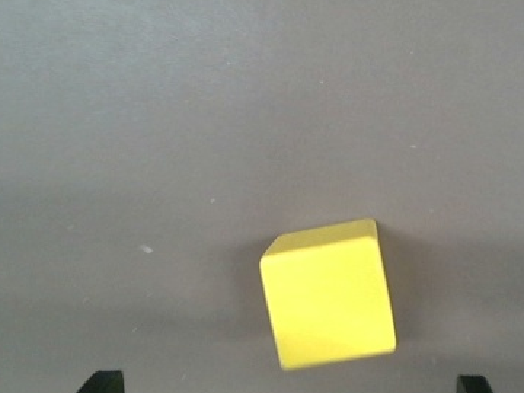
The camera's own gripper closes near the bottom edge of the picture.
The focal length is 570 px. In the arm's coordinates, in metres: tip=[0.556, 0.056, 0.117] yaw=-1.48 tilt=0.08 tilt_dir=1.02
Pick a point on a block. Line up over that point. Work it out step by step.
Block: pixel (329, 294)
Spot straight below the gripper: (315, 317)
Offset right in the image ≈ 0.006 m
Offset up in the image ≈ 0.010 m
Image right, in the arm's axes = (cos(yaw), sin(yaw)) = (cos(-1.48), sin(-1.48)) = (0.091, -0.996)
Image up, in the arm's axes = (-sin(yaw), cos(yaw)) = (0.996, 0.091)
Move = offset right * image right + offset up * image up = 0.006 * (0.091, -0.996) + 0.010 * (0.996, 0.091) = (0.011, -0.005) m
Target = tip + move = (0.556, 0.056) + (0.011, -0.005) = (0.567, 0.051) m
Length of the move = sqrt(0.011^2 + (-0.005)^2) = 0.012 m
Lined up already (within 0.02 m)? 0.012 < 0.02, so yes
